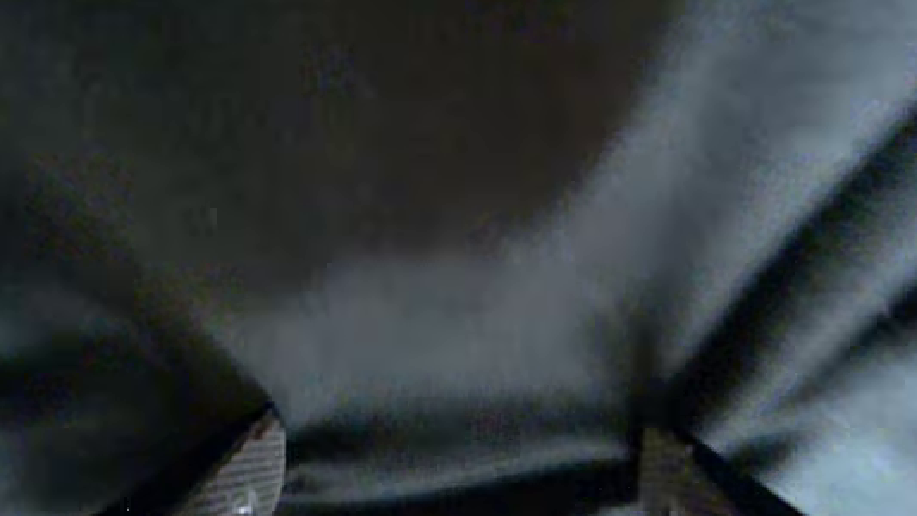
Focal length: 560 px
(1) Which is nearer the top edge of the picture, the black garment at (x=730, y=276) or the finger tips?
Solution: The black garment at (x=730, y=276)
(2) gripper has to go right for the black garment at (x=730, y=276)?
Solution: Yes
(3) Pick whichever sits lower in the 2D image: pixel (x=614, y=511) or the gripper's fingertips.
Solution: Pixel (x=614, y=511)
